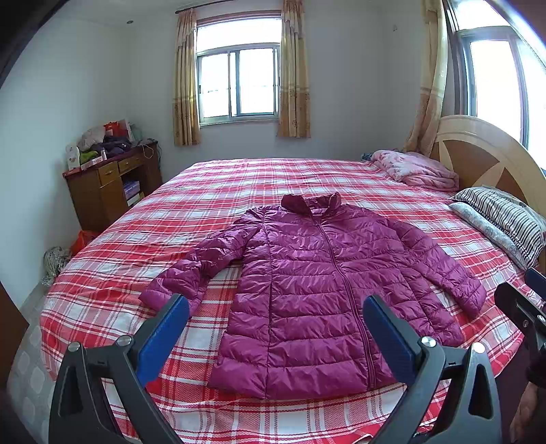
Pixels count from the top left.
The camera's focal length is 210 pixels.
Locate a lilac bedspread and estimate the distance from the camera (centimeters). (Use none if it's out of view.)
none
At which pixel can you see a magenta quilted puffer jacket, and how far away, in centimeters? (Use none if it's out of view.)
(x=317, y=290), 37 centimeters
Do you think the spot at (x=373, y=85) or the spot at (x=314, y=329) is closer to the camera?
the spot at (x=314, y=329)
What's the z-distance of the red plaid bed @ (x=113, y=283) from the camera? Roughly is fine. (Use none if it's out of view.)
38 centimeters
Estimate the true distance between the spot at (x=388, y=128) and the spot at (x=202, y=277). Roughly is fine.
255 centimeters
